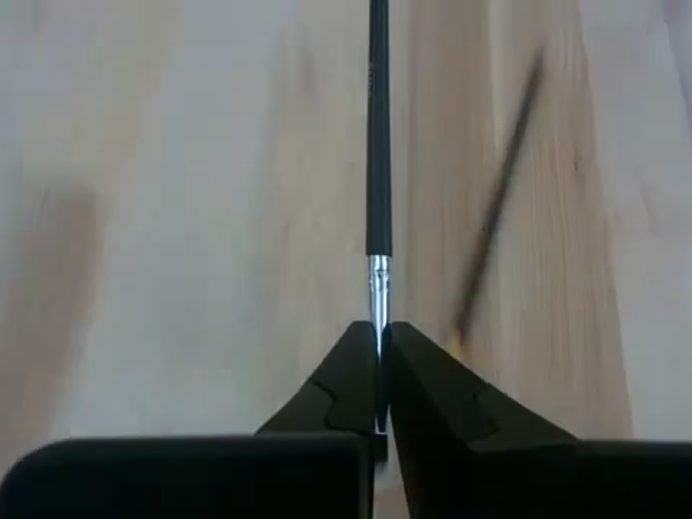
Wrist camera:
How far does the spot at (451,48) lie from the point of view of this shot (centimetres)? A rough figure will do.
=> 19 centimetres from the camera.
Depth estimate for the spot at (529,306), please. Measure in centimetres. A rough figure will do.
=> It's about 15 centimetres away.
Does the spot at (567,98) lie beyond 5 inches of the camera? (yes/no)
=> yes
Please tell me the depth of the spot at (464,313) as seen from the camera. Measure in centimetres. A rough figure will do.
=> 15 centimetres or so.
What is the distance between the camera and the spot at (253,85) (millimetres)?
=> Somewhere near 170 millimetres.
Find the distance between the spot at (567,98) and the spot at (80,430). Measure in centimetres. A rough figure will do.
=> Approximately 20 centimetres.
